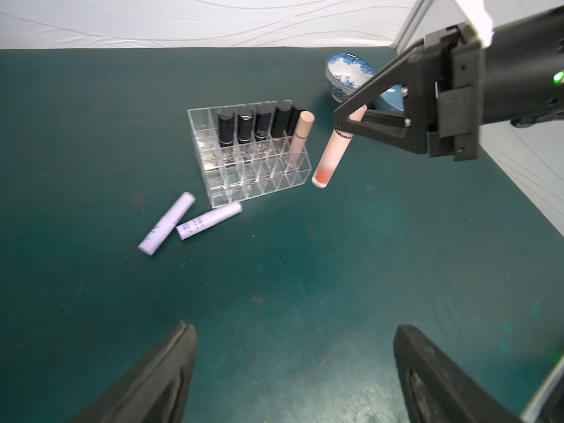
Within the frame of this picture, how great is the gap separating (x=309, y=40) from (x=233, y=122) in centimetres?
43.2

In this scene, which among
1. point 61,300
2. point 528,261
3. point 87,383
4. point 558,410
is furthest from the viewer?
point 528,261

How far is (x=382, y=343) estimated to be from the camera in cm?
29.2

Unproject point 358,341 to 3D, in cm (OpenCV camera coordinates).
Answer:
(9.3, 14.8, 28.6)

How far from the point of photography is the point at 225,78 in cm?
44.1

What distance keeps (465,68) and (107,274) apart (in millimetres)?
347

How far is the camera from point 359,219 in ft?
1.200

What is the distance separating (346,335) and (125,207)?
305 mm

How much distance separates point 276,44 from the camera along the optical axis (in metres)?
0.534

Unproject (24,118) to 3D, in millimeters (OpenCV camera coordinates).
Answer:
(-331, -113, 321)

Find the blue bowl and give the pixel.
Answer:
[391, 100]

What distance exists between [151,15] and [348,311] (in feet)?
1.746

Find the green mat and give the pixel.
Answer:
[327,256]

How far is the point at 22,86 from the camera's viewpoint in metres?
0.341

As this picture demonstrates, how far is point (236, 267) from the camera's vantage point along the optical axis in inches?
11.62

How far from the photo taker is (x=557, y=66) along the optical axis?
11.0cm

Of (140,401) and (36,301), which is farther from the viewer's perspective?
(36,301)

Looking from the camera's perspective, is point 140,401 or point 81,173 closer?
point 140,401

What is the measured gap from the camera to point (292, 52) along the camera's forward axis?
0.532 metres

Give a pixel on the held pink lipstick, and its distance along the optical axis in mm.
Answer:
(330, 158), 221 mm
